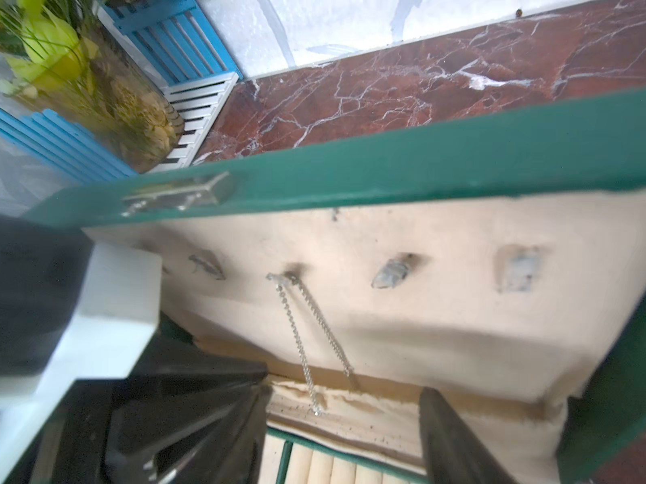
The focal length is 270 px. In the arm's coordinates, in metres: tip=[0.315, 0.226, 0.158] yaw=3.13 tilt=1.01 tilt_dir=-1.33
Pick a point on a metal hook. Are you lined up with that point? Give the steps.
Metal hook: at (286, 278)
Spot straight below the gripper: (382, 400)
Offset right in the picture ≈ -0.020 m
Offset up in the picture ≈ 0.041 m
Picture right, in the arm's axes = (cos(yaw), sin(yaw)) = (cos(3.13), sin(3.13)) = (-1.000, 0.012)
Picture up, in the arm's axes = (-sin(yaw), cos(yaw)) = (-0.012, -1.000)
Move = offset right × picture right + offset up × picture up = -0.020 × (-1.000, 0.012) + 0.041 × (-0.012, -1.000) = (0.020, -0.041) m
New position = tip + move = (0.315, 0.226) + (0.020, -0.041) = (0.335, 0.185) m
Length of the move = √(0.020² + (-0.041)²) = 0.046 m
Lined up (within 0.02 m)? 0.046 ≥ 0.02, so no
